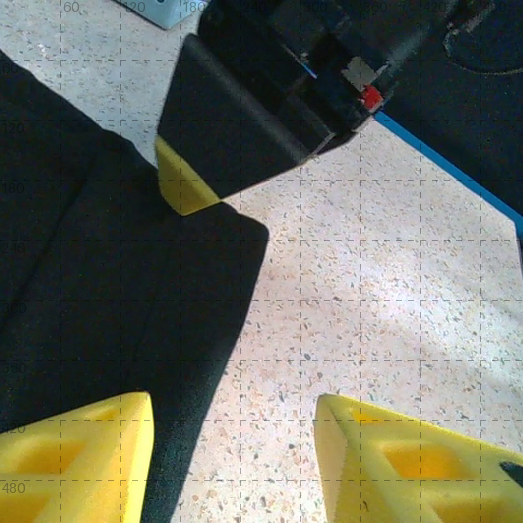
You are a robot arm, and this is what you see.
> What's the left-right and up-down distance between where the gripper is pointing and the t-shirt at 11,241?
Left by 9.2 cm / up by 0.1 cm
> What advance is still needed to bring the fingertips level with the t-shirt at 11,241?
9.0 cm
